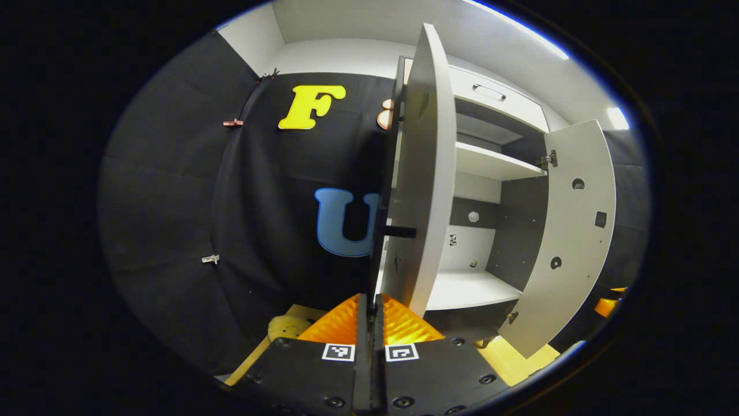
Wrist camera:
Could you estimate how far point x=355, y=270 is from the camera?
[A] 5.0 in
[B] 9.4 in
[B]
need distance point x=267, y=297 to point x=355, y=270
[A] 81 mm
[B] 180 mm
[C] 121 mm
[B]
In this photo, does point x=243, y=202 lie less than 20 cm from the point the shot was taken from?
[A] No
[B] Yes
[A]
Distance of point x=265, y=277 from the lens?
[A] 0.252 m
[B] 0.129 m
[A]
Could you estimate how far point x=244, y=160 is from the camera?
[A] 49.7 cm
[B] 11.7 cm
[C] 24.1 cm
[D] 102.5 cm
[C]
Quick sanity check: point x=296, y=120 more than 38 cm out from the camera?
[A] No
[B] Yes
[A]
